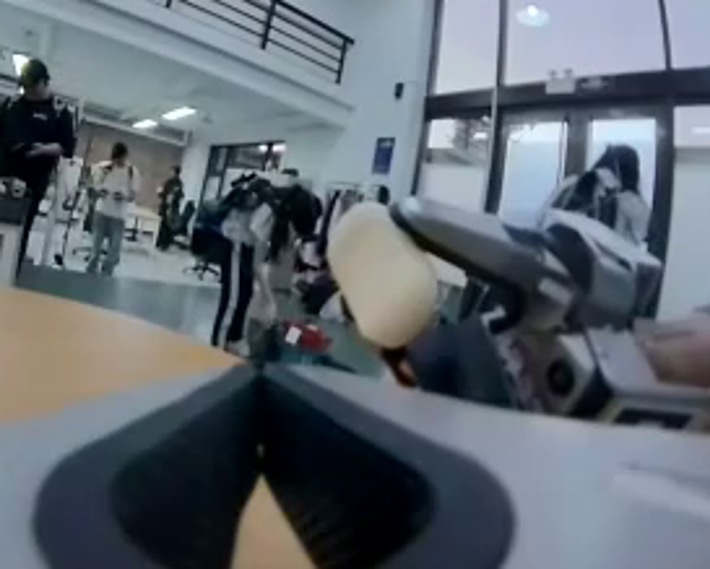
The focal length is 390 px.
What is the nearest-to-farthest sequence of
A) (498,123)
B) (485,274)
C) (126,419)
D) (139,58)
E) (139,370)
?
(126,419) < (485,274) < (139,370) < (139,58) < (498,123)

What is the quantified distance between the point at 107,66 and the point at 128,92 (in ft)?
2.220

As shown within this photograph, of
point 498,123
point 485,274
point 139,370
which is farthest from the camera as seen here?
point 498,123

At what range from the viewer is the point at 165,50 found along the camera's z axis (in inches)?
113.76

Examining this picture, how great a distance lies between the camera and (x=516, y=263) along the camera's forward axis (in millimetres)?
210

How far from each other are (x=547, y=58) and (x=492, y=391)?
4427mm

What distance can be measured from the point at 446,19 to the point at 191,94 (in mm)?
3288

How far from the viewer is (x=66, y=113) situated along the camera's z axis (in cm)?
180.5

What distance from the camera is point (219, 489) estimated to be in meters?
0.092

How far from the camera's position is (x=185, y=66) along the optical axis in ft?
10.246

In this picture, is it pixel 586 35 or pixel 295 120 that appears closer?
pixel 586 35

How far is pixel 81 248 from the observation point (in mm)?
3493

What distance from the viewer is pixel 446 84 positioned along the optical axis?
4285 millimetres

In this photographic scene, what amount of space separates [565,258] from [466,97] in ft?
14.795

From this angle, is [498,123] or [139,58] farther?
[498,123]

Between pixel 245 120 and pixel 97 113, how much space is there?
6.721 ft

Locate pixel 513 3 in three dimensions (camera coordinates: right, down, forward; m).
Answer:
(1.950, -2.907, 3.659)

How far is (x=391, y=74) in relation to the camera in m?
4.324

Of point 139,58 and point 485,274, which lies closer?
point 485,274

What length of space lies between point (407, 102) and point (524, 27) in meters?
1.533

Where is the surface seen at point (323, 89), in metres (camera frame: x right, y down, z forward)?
(-0.287, -2.295, 4.290)

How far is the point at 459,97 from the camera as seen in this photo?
4135 mm

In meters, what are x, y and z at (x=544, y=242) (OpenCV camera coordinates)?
(0.108, -0.020, 0.225)
